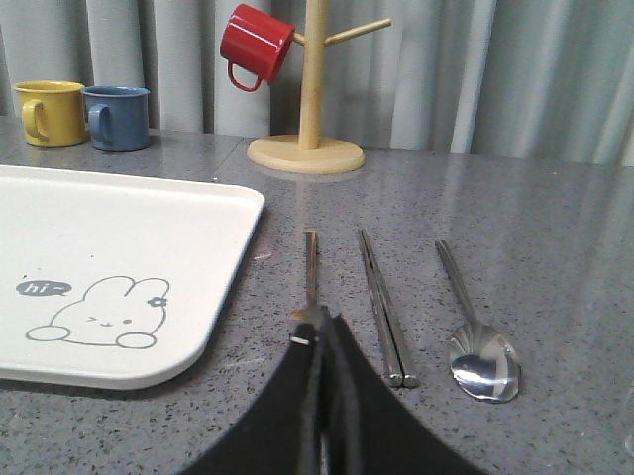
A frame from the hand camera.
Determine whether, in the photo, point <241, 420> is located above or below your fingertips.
In the photo, point <241, 420> is below the fingertips.

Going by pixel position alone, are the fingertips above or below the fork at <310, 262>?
In the photo, the fingertips are below the fork at <310, 262>.

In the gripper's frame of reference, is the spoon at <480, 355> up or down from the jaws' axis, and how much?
Move 8.9 centimeters down.

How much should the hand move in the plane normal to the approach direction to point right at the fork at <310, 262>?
It's 0.7 centimeters left and 7.9 centimeters down.

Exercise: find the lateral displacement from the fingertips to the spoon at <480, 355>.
For the spoon at <480, 355>: 8.7 centimeters right.

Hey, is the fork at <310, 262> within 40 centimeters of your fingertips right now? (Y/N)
Y.

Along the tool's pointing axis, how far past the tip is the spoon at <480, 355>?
12.7 centimeters in the pointing direction.

